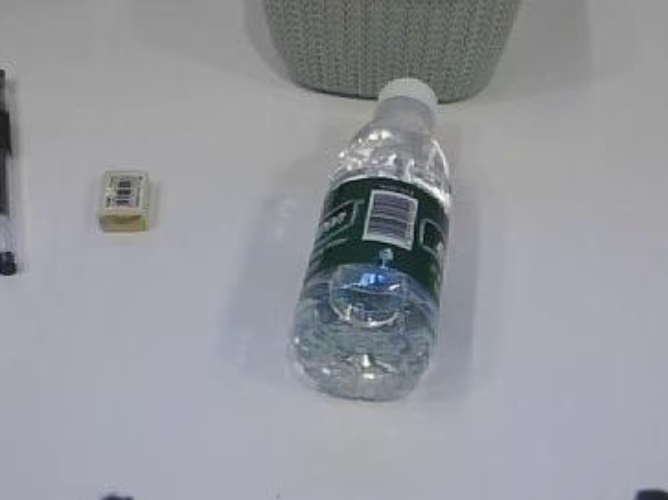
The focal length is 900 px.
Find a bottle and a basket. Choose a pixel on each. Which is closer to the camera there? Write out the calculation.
Bottle: at (367, 311), depth ≈ 36.0 cm
Basket: at (370, 6), depth ≈ 46.2 cm
Compare the depths: 36.0 < 46.2
Answer: bottle
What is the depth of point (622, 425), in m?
0.393
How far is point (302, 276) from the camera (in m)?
0.438
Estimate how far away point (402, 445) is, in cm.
38.1
